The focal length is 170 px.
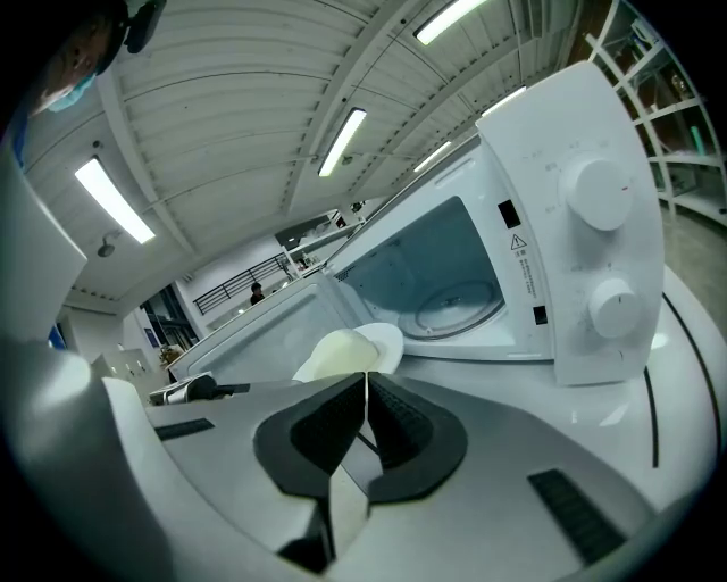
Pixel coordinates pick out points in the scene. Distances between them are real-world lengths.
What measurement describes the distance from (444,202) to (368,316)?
0.33 metres

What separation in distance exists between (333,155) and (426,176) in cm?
283.4

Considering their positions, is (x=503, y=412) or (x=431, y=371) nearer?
(x=503, y=412)

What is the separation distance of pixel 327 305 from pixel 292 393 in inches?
11.99

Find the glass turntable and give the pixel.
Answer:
[460,307]

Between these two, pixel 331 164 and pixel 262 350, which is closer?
pixel 262 350

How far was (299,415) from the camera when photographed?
5.5 cm

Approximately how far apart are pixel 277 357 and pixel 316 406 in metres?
0.29

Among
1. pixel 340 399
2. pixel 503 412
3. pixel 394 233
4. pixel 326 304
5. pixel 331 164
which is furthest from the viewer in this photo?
pixel 331 164

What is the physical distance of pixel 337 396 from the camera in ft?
0.25

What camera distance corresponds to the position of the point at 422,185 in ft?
0.41

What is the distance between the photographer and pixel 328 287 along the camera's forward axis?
37.6 cm

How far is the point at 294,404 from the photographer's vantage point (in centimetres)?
6.3

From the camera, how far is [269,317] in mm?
304

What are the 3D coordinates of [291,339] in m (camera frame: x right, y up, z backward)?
(-0.150, -0.102, -0.323)

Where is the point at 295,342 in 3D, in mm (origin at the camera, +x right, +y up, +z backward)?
(-142, -110, -327)

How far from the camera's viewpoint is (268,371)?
0.28m

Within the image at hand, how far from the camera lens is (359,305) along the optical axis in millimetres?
413

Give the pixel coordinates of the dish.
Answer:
(347, 350)
